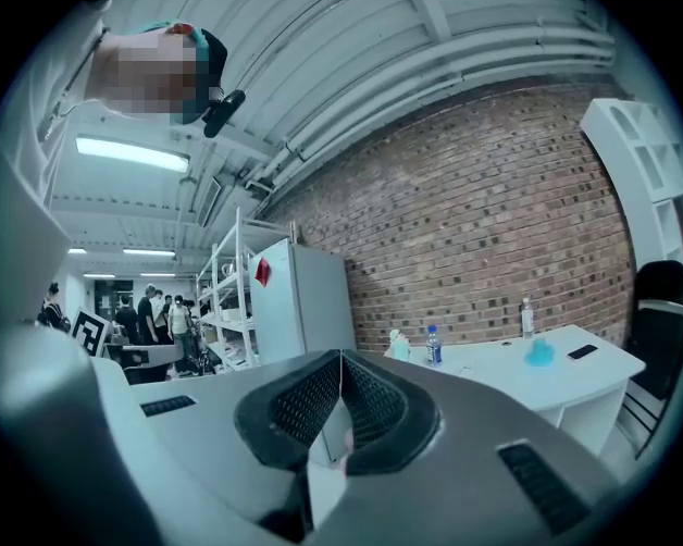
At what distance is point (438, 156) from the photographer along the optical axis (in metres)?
0.888

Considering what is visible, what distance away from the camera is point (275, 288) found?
0.900 metres

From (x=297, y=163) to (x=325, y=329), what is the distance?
59.53 inches

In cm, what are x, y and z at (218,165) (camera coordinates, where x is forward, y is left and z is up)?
(151.2, 151.9, 131.5)

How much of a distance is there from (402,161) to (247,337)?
174.0 centimetres

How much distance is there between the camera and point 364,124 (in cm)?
104.7

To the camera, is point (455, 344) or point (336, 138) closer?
point (455, 344)

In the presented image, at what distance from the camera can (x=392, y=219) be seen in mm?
1112

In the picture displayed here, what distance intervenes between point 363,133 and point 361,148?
160 mm

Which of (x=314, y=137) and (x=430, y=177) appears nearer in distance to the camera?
(x=430, y=177)

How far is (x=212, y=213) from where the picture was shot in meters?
2.020

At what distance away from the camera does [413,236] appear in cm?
102.3

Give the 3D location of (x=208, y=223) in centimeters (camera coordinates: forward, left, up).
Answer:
(220.6, 219.9, 81.1)

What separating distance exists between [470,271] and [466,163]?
27.37 inches

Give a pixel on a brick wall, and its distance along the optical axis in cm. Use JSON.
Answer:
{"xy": [482, 209], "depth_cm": 76.1}

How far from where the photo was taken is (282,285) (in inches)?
34.06

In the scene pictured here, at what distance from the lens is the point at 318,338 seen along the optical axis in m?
0.913
